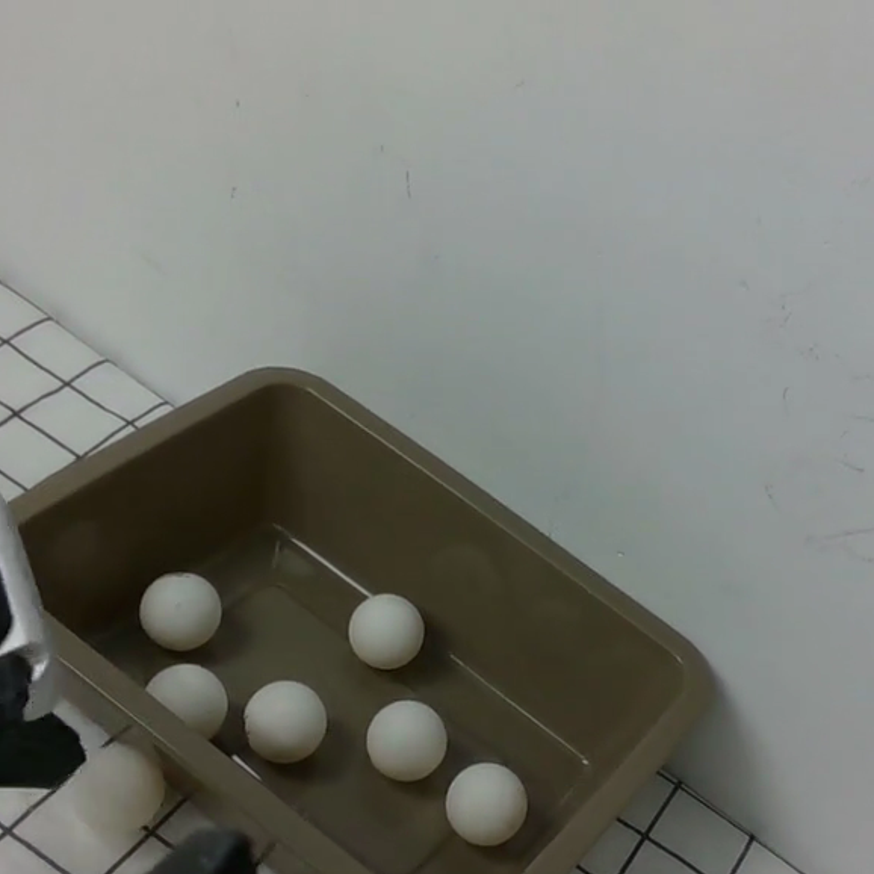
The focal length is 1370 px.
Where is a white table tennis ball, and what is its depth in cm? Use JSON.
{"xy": [486, 791], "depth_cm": 66.1}
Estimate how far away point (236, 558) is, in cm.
76.3
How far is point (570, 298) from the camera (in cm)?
62.8
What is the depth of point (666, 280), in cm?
59.4
